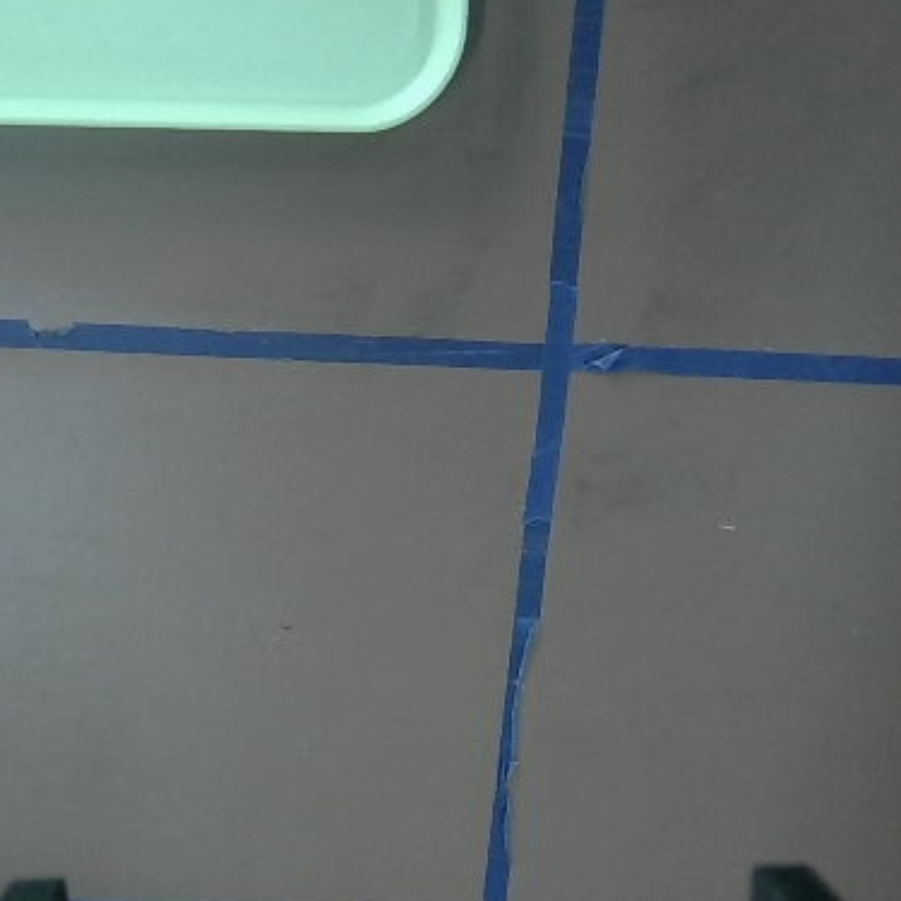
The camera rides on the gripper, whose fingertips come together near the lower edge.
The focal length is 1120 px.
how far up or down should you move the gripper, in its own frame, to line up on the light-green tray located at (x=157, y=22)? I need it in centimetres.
up by 19.2
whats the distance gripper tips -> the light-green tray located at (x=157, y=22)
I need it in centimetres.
30.8
